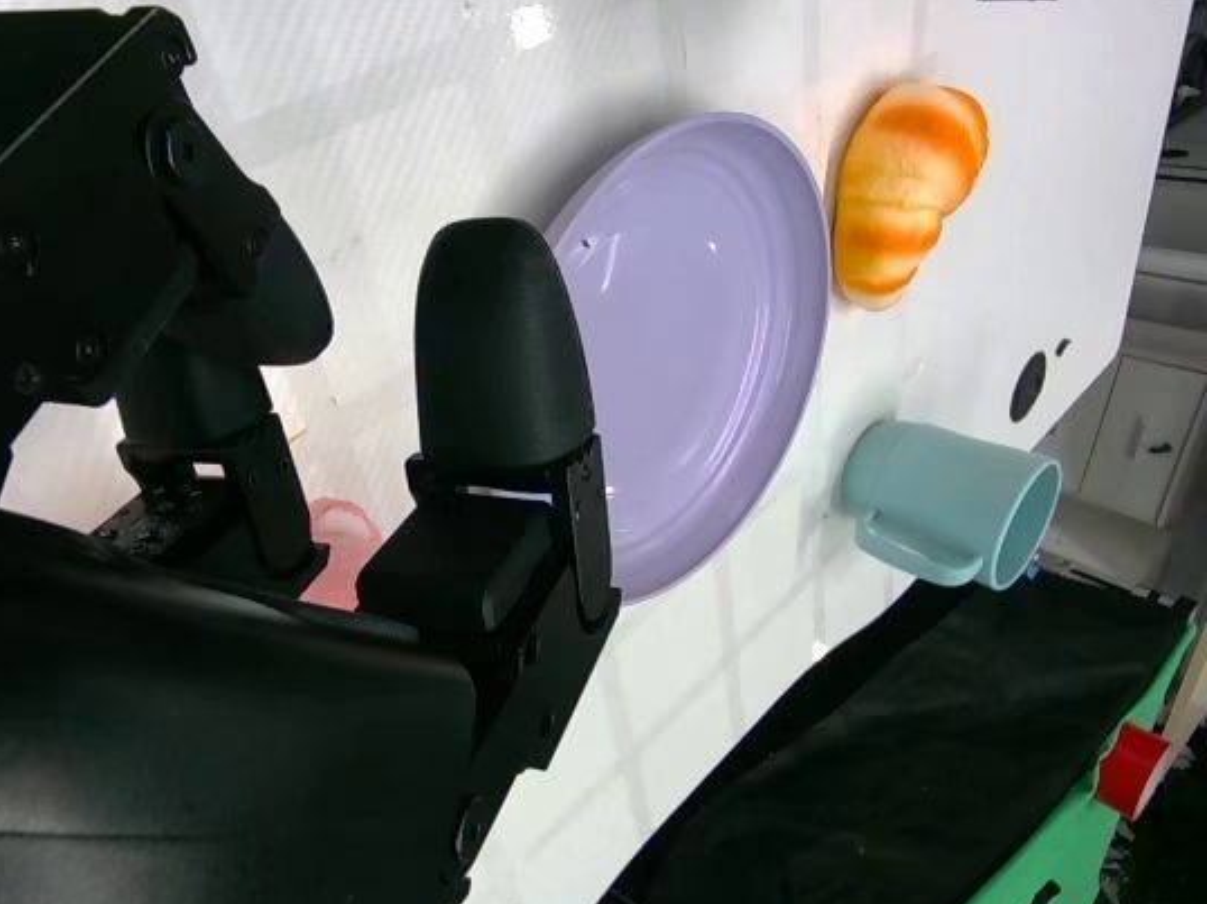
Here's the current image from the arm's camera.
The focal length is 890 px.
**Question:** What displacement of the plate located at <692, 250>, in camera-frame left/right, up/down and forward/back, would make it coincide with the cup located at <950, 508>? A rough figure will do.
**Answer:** right: 17 cm; down: 11 cm; forward: 12 cm

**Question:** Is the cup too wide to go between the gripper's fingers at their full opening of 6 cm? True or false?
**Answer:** true

